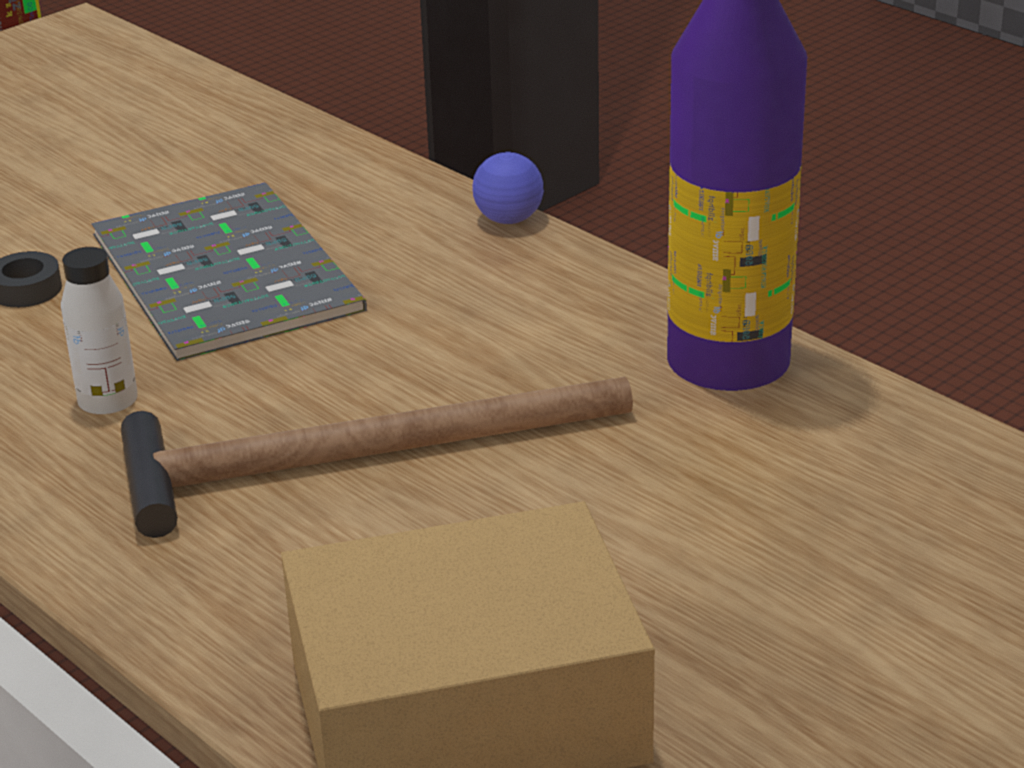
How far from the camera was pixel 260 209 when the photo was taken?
5.316ft

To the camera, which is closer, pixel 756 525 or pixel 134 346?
pixel 756 525

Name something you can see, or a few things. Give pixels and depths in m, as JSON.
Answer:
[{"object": "book", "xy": [226, 270], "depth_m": 1.537}, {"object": "box", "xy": [472, 647], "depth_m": 1.046}]

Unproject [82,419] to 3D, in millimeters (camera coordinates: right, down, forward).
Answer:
(-298, 25, 1387)

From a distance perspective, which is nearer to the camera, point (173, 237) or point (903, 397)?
point (903, 397)

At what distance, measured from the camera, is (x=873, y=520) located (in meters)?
1.263

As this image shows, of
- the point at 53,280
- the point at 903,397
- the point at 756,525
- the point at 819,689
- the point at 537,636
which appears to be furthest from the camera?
the point at 53,280

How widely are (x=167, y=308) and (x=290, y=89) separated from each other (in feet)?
7.467

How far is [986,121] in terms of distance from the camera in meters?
3.510

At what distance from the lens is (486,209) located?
1586mm

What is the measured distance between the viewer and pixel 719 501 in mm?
1285

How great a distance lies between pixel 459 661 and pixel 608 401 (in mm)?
356

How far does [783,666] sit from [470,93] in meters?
1.804

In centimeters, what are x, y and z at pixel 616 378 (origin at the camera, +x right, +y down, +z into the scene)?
(7.1, -0.4, 136.6)

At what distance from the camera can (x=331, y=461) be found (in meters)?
1.329

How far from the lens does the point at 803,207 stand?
10.696 feet

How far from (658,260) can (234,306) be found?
66.85 inches

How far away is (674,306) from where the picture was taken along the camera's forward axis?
138.8 centimetres
